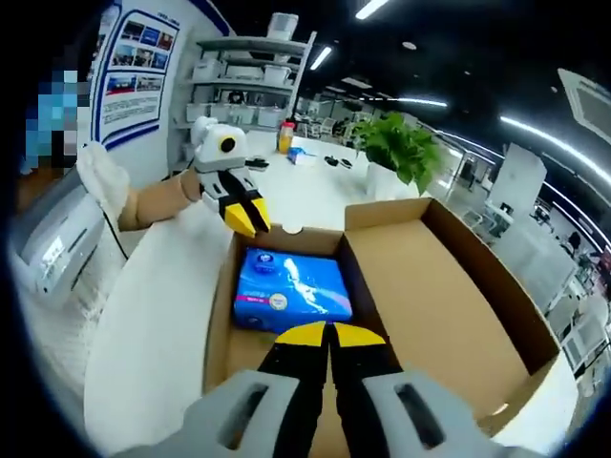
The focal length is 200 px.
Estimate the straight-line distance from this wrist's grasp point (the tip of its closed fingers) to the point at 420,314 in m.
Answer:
0.103

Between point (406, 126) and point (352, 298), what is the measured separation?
0.603 m

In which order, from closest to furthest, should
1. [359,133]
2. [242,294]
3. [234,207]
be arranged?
1. [242,294]
2. [234,207]
3. [359,133]

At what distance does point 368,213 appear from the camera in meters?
0.286

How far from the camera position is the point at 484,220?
2570 millimetres

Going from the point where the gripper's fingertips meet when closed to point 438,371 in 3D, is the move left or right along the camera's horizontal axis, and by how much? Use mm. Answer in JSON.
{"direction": "right", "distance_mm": 90}

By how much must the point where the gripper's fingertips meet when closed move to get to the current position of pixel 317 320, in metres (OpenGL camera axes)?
(-0.016, -0.042, -0.082)

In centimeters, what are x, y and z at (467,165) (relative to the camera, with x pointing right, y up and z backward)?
(399.1, 184.7, -421.2)

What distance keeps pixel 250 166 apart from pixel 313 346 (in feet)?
2.321

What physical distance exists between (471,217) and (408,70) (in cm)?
299.5

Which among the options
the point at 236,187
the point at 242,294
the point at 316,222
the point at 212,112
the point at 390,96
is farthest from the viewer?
the point at 390,96

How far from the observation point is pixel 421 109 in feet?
13.710

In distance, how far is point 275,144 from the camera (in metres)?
1.133

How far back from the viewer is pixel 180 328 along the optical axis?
18.5cm

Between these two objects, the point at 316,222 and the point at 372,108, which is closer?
the point at 316,222

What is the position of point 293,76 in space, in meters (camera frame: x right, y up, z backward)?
(-0.497, 2.765, -2.736)

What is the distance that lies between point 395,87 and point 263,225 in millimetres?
5343

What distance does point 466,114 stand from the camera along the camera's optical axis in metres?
3.097

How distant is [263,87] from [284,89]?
0.404 m

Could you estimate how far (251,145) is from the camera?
1.002m

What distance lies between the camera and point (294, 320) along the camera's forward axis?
20.4cm

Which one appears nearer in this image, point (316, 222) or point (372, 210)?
point (372, 210)

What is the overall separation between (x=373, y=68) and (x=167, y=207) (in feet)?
15.775

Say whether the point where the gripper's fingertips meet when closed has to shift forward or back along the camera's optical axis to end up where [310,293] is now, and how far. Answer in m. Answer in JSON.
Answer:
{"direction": "forward", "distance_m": 0.095}

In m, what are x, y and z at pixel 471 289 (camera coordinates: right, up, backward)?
(0.179, -0.068, -0.184)

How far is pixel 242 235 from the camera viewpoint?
25.8 cm

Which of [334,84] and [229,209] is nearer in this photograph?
[229,209]
